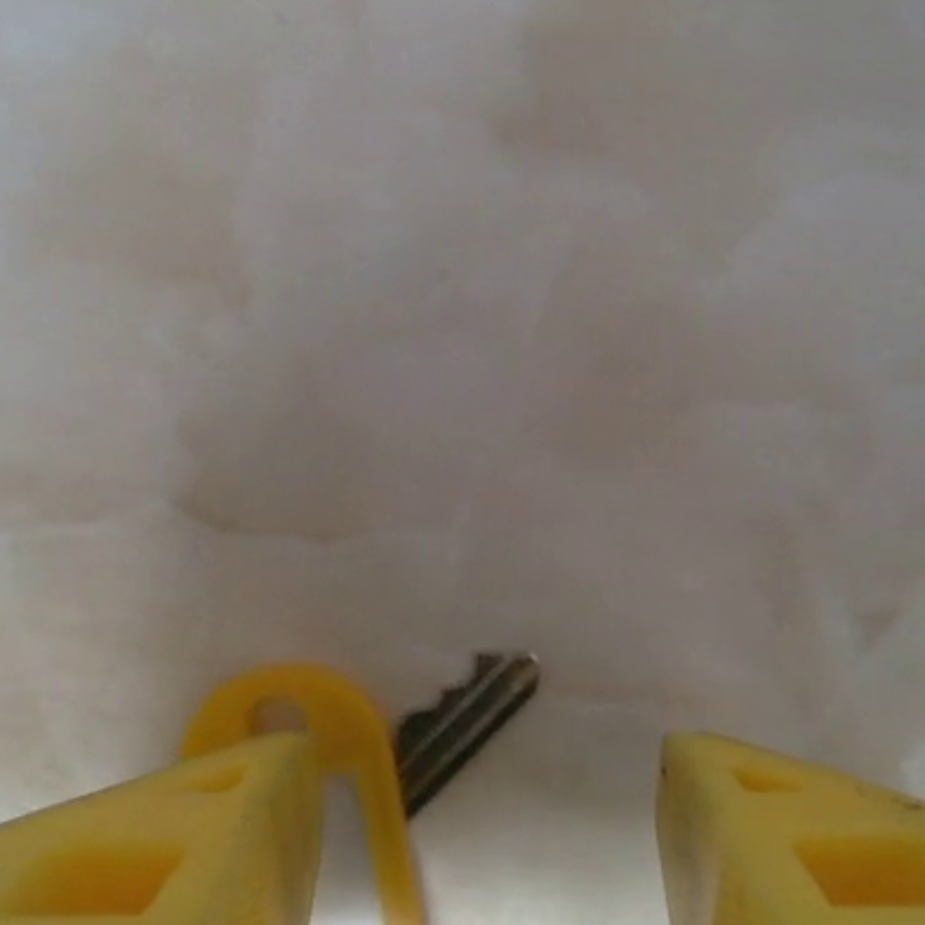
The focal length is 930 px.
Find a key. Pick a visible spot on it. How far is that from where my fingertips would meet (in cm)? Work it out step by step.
Where the fingertips would meet: at (491, 776), depth ≈ 9.3 cm
Key: at (467, 711), depth ≈ 9.9 cm
Forward = object depth − fingertip depth = 9.9 − 9.3 = 0.6 cm
Right of the fingertips ≈ -0.3 cm
Down from the fingertips ≈ -0.5 cm
Straight-line distance = √(forward² + right² + down²) = √(0.6² + (-0.3)² + (-0.5)²) = 0.8 cm
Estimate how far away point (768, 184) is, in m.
0.096
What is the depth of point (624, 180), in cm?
9.5
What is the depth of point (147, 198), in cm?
9.1
